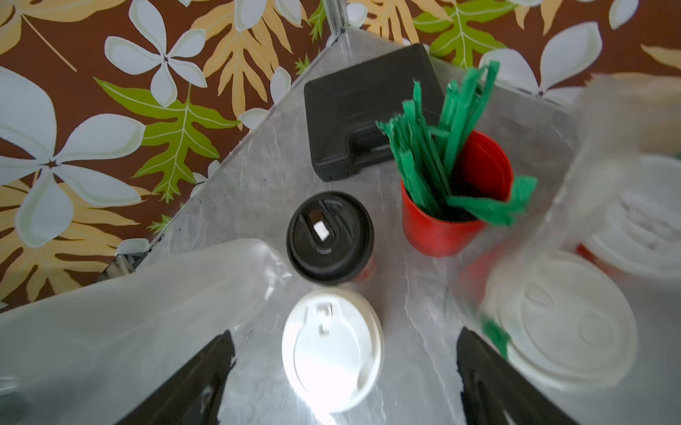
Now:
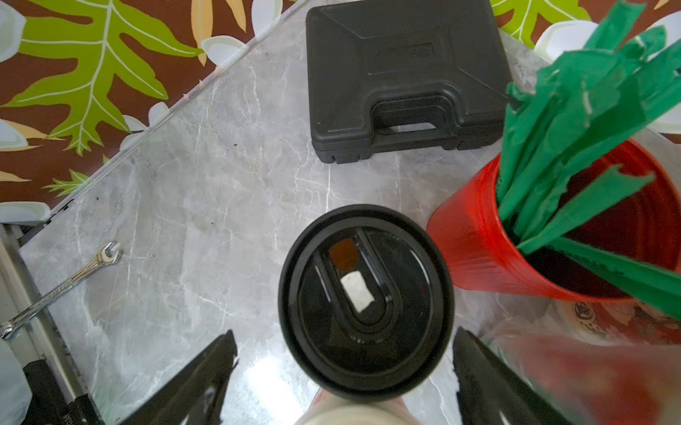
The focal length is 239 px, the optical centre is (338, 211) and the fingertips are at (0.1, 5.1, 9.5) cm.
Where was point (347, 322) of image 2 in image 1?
[316, 245]
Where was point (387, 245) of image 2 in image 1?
[335, 208]
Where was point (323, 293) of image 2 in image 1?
[305, 233]
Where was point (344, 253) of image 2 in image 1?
[314, 214]
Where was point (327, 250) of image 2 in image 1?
[307, 214]
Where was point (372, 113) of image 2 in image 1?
[350, 142]
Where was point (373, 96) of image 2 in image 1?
[350, 132]
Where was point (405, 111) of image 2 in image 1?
[375, 137]
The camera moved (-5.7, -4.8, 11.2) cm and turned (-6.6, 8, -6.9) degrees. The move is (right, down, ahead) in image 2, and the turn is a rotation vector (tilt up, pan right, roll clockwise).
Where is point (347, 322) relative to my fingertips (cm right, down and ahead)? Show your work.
In image 1: (316, 245)
Lens distortion: small
Corrected for the turn = (316, 245) rotated by (6.6, -8, 6.9) degrees = (280, 213)
Parallax in y = 213 - 322 = -109 px
Pixels from centre = 213 - 211 = 2 px
Depth = (focal length * move down - pixels from centre * move ahead) / parallax = (239 * (-4.8) - 2 * 11.2) / (-109) = (-1147.2 - 22.4) / (-109) = -1169.6 / (-109) = 10.7 cm
Right of the camera: about 0.4 cm
Down from the camera: about 4.6 cm
From the fingertips = (right, down, depth) - fingertips = (0.4, 4.6, 10.7) - (0.1, 5.1, 9.5) = (0.3, -0.5, 1.2) cm
Would closing now pinch that exact spot? maybe
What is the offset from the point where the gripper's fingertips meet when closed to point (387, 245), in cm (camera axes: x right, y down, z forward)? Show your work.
In image 1: (335, 208)
Lens distortion: small
Corrected for the turn = (335, 208) rotated by (6.6, -8, 6.9) degrees = (303, 178)
Parallax in x = 303 - 387 = -84 px
Pixels from centre = 303 - 338 = -35 px
Depth = (focal length * move right - pixels from centre * move ahead) / parallax = (239 * (-5.7) - (-35) * 11.2) / (-84) = (-1362.3 - (-392)) / (-84) = -970.3 / (-84) = 11.6 cm
Right of the camera = (x - centre x) * depth / focal length = (387 - 338) * 11.6 / 239 = 2.4 cm
Down from the camera = (y - centre y) * depth / focal length = (245 - 211) * 11.6 / 239 = 1.7 cm
From the fingertips = (right, down, depth) - fingertips = (2.4, 1.7, 11.6) - (0.1, 5.1, 9.5) = (2.3, -3.4, 2.1) cm
Would closing now pinch that exact spot? no
